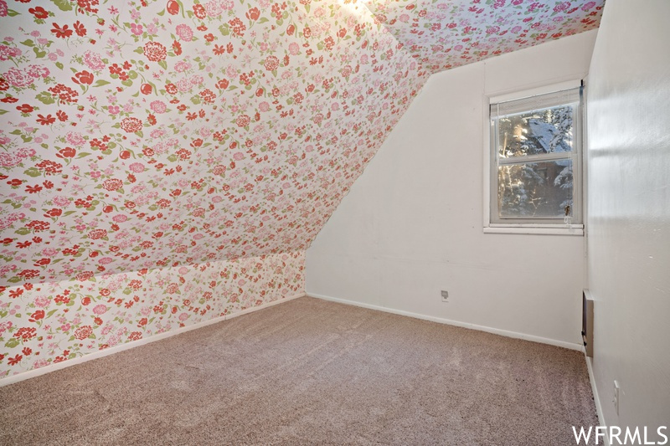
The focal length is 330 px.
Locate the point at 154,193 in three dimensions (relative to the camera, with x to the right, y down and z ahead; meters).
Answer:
(-1.15, -0.19, 2.11)

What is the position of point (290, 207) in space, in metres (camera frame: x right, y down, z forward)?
(-0.43, -0.14, 3.16)

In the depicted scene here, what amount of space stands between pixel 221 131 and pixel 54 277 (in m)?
1.49

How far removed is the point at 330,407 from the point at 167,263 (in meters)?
1.82

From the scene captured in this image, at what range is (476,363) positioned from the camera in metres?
2.22

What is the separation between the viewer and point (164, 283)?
279 cm

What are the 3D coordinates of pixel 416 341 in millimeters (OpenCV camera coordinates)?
(645, 939, 2609)

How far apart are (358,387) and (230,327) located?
4.93ft

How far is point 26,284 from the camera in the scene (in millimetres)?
2113

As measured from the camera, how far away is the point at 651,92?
31.7 inches

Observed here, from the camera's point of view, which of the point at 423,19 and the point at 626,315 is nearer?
the point at 626,315

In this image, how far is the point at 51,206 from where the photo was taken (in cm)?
179

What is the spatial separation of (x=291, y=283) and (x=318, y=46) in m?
2.63

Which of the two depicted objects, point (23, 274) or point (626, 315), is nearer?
point (626, 315)

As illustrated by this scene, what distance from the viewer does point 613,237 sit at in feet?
4.23

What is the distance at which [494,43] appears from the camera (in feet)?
8.13

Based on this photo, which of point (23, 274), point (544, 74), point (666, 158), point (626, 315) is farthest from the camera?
point (544, 74)

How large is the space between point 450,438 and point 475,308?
154 cm

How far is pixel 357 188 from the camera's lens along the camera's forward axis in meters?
3.59

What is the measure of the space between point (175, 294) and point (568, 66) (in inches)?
141

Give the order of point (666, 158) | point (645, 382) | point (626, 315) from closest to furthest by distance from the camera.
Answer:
point (666, 158), point (645, 382), point (626, 315)

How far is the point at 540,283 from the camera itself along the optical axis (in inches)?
99.5

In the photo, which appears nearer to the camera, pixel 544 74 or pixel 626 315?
pixel 626 315
